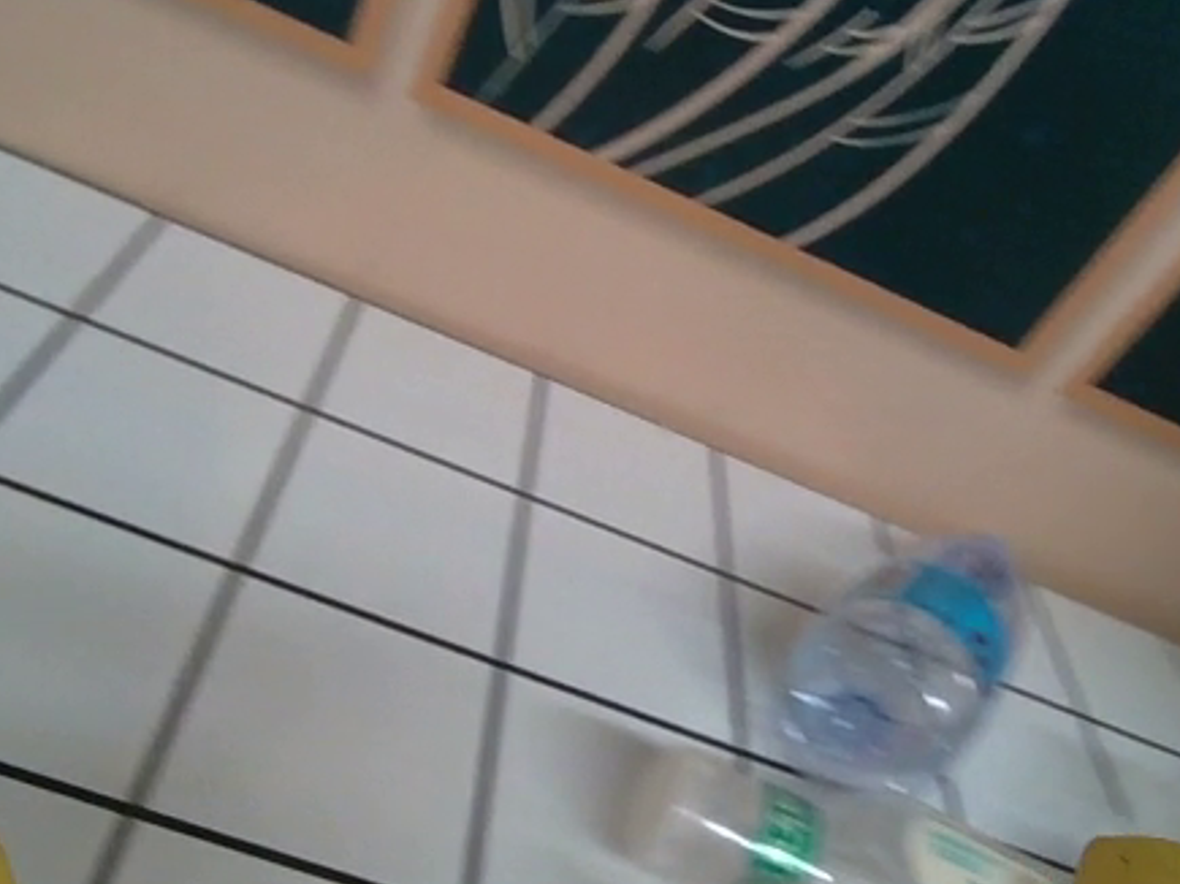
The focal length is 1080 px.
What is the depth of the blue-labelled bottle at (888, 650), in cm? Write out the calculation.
True size ≈ 6.7 cm
Edges: (822, 612), (989, 708)
Size in the image = √((989 − 822)² + (708 − 612)²) = 193 px
Depth = focal length × true size / size in the image = 1080 × 6.7 / 193 = 37.5 cm
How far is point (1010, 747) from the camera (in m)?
0.480
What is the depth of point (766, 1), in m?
0.437
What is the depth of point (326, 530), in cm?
40.4
